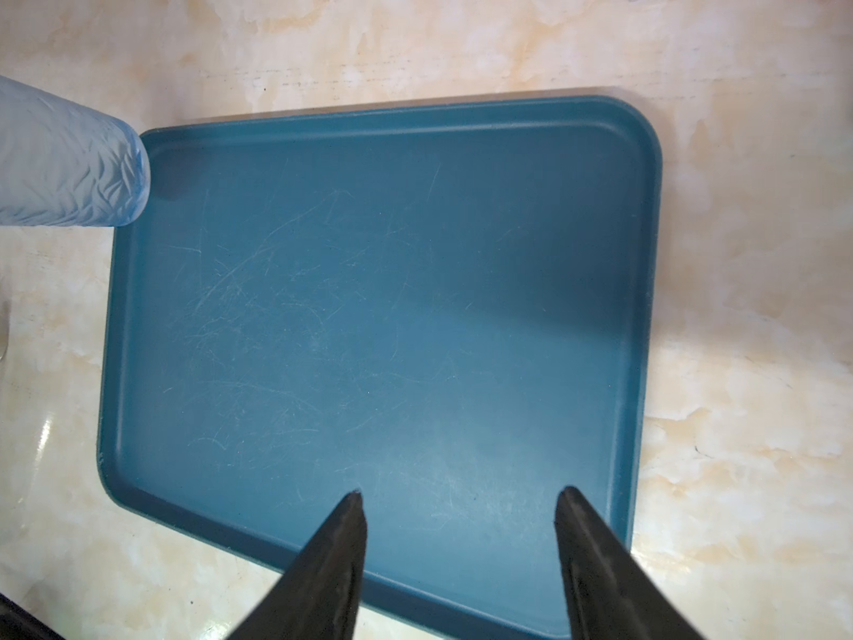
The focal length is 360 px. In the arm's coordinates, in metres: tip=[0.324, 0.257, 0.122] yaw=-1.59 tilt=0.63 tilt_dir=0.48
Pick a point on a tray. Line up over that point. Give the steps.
Tray: pixel (380, 298)
Going straight down, the gripper lands at: (520, 420)
Error right in the image ≈ -0.083 m
Error up in the image ≈ 0.063 m
Image right, in the arm's axes = (cos(yaw), sin(yaw)) = (cos(-1.59), sin(-1.59)) = (-0.019, -1.000)
Image up, in the arm's axes = (-sin(yaw), cos(yaw)) = (1.000, -0.019)
Move = error right · image right + error up · image up = -0.083 · (-0.019, -1.000) + 0.063 · (1.000, -0.019) = (0.065, 0.082) m
Target = tip + move = (0.324, 0.257) + (0.065, 0.082) = (0.389, 0.339) m
Distance to move = √(0.065² + 0.082²) = 0.105 m
Lined up before moving (within 0.02 m)? 0.105 ≥ 0.02, so no
